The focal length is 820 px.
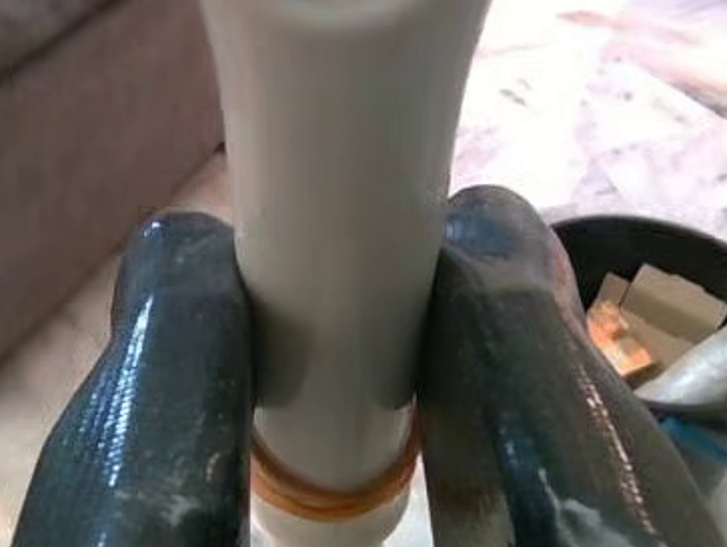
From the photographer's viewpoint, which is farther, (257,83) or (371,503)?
(371,503)

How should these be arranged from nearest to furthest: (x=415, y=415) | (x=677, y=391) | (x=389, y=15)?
1. (x=389, y=15)
2. (x=415, y=415)
3. (x=677, y=391)

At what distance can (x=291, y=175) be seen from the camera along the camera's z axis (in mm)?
69

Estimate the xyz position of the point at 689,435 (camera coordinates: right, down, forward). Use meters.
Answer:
(0.274, 0.136, 0.745)

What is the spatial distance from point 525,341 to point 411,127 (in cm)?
2.0

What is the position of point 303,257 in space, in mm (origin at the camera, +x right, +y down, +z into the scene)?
(-6, -2, 76)

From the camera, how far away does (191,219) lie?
94 mm

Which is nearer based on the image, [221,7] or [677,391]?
[221,7]

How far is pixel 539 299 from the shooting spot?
7.7 centimetres

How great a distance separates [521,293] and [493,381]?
1.2 cm

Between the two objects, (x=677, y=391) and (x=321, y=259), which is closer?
(x=321, y=259)

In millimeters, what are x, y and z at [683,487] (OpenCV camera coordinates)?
(24, 16, 66)

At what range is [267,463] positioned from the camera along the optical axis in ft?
0.338

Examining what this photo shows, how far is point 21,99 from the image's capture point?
2.875ft

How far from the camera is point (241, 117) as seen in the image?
68 mm

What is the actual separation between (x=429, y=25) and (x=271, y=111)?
0.047ft

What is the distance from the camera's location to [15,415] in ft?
3.507

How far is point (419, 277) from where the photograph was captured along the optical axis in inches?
3.22

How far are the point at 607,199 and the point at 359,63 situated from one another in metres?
1.445

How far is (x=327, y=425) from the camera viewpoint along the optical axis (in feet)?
0.310

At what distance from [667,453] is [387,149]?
0.032 metres

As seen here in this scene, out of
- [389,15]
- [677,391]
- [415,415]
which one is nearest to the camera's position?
[389,15]

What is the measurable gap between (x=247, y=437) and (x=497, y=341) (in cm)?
2.3
